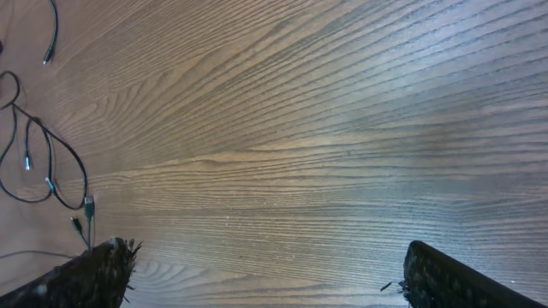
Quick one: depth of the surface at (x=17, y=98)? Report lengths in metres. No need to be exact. About 0.61 metres
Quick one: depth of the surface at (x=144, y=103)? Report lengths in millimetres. About 402 millimetres
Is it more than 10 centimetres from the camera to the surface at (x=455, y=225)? Yes
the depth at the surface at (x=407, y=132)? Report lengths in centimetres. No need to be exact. About 24 centimetres
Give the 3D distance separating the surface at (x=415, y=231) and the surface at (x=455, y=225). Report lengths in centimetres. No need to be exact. About 3 centimetres
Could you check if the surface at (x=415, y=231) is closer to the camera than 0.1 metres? No
